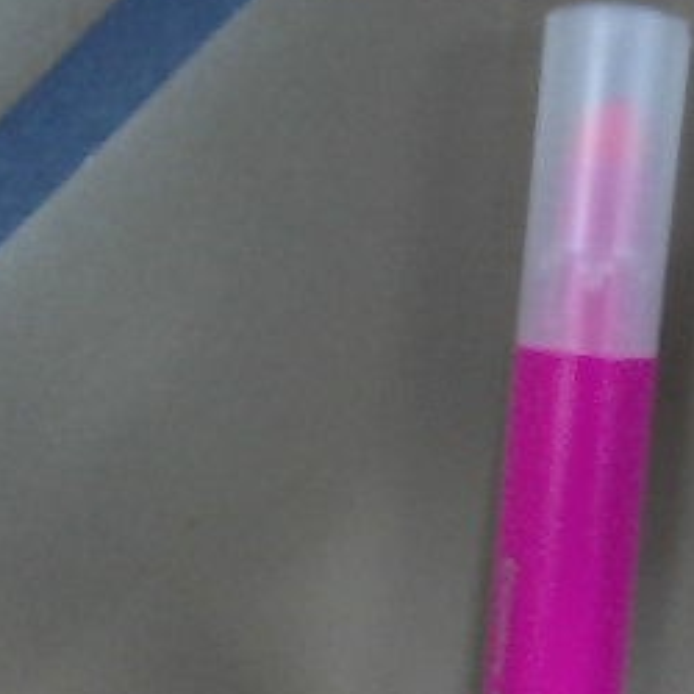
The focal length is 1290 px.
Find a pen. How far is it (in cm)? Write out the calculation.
Location: (612, 56)
Opposite edges: (494, 553), (635, 567)
Size in pixels = √((635 − 494)² + (567 − 553)²) = 142 px
Actual size ≈ 1.6 cm
Distance = focal length × actual size / size in pixels = 1290 × 1.6 / 142 = 14.5 cm
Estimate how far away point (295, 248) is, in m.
0.15
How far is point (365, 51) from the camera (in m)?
0.14
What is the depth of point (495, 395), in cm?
14.8
